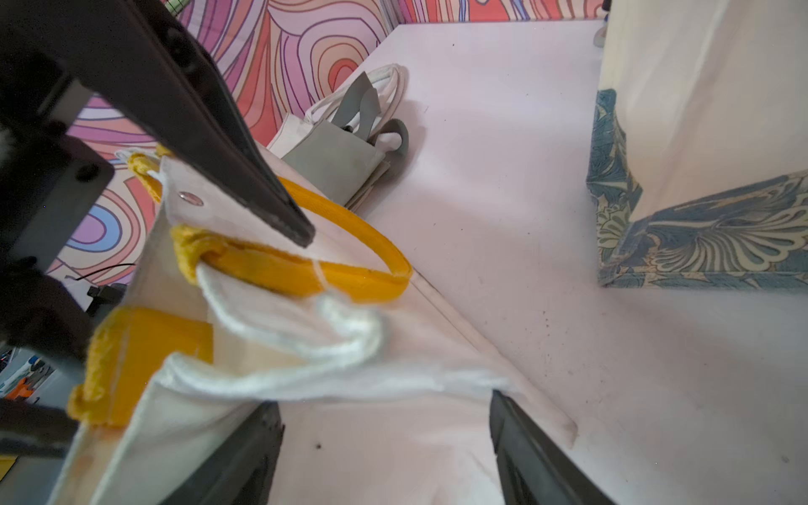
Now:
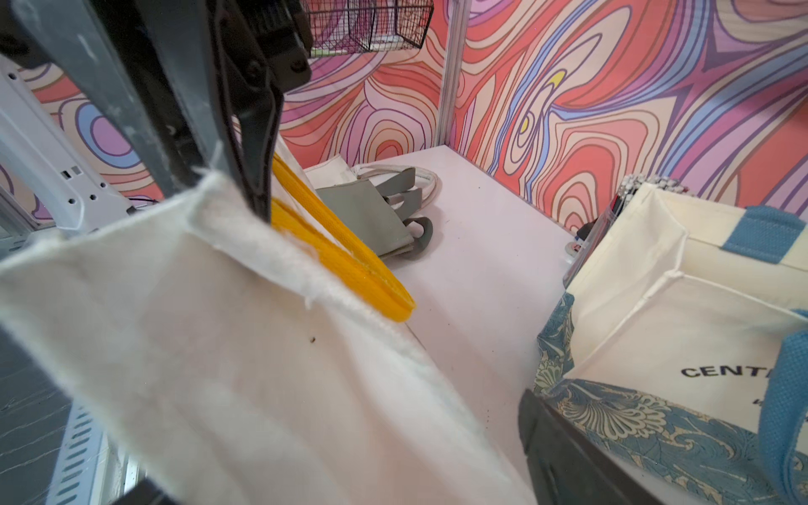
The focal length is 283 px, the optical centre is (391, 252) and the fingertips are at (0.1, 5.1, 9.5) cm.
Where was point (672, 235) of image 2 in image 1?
out of view
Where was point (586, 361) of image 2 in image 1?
[661, 173]
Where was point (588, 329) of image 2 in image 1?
[647, 121]
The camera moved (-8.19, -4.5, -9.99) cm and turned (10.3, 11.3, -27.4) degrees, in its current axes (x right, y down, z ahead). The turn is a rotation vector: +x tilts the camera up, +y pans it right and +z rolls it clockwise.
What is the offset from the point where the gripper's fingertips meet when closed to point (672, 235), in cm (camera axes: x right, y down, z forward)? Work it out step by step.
In image 1: out of view, so can't triangulate
Depth ≈ 21.8 cm
Right of the camera ≈ 21.8 cm
Down from the camera ≈ -1.3 cm
From the fingertips = (right, down, depth) - fingertips = (21.8, -1.3, 21.8) - (0.1, 5.1, 9.5) = (21.7, -6.4, 12.3) cm
If I closed now, would that point be between the fingertips? no
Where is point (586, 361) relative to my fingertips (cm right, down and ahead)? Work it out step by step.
In image 1: (661, 173)
Lens distortion: small, but non-square pixels can throw off triangulation
Depth ≈ 25.7 cm
Right of the camera ≈ 17.9 cm
Down from the camera ≈ 9.2 cm
From the fingertips = (right, down, depth) - fingertips = (17.9, 9.2, 25.7) - (0.1, 5.1, 9.5) = (17.8, 4.1, 16.2) cm
If I closed now, would that point be between the fingertips? no
